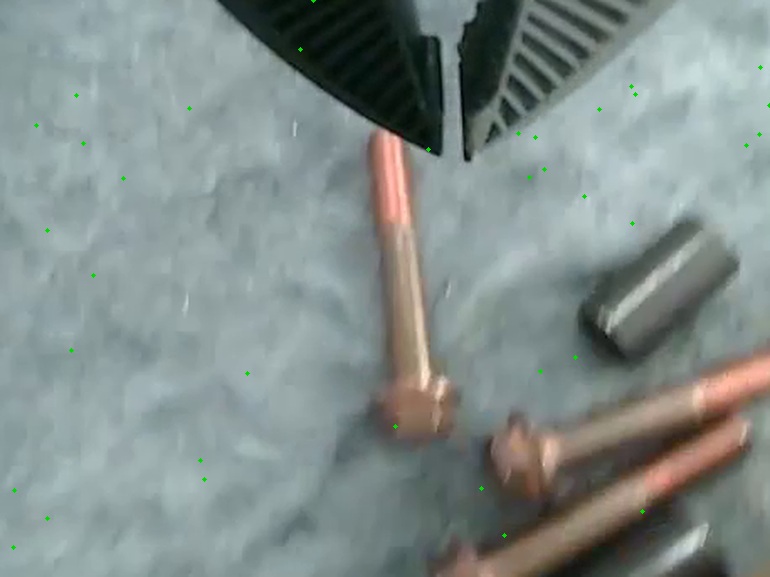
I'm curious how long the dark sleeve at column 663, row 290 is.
1.6 inches
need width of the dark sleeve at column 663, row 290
0.7 inches
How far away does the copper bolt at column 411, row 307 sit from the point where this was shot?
6.7 inches
